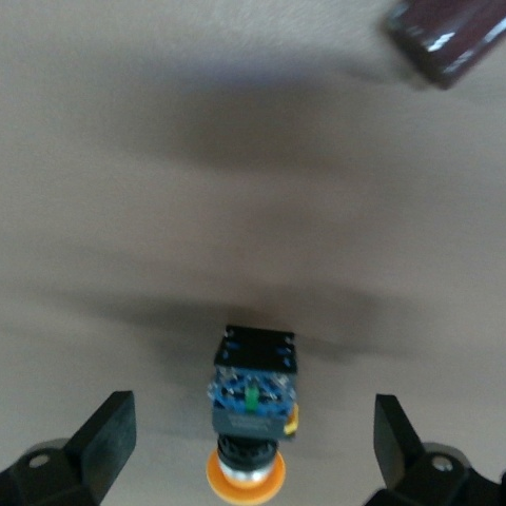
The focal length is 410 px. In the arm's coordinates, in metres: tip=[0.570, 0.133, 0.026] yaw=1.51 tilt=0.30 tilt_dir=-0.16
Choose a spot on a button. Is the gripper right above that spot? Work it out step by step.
Button: pixel (252, 415)
Going straight down, the gripper lands at: (259, 390)
Error right in the image ≈ -0.003 m
Error up in the image ≈ -0.013 m
Image right, in the arm's axes = (cos(yaw), sin(yaw)) = (cos(1.51), sin(1.51)) = (0.061, 0.998)
Image up, in the arm's axes = (-sin(yaw), cos(yaw)) = (-0.998, 0.061)
Move = error right × image right + error up × image up = -0.003 × (0.061, 0.998) + (-0.013) × (-0.998, 0.061) = (0.013, -0.004) m
Target = tip + move = (0.570, 0.133) + (0.013, -0.004) = (0.583, 0.129) m
Distance to move = √(0.013² + (-0.004)²) = 0.014 m
Lined up (within 0.02 m)? 0.014 < 0.02, so yes
